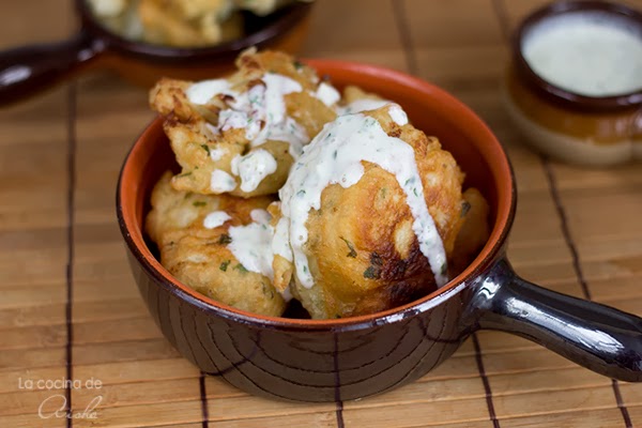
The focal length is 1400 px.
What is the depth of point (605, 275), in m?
0.50
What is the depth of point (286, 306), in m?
0.44
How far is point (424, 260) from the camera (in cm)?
42.9
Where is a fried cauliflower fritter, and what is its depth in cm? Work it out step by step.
Position in the image: (376, 233)
Endpoints: (309, 312), (444, 152)
Size in pixels = √((444 − 309)² + (312 − 152)²) = 209 px
Actual size ≈ 6.3 cm
Depth = focal length × actual size ÷ size in pixels = 1400 × 6.3 ÷ 209 = 42.2 cm
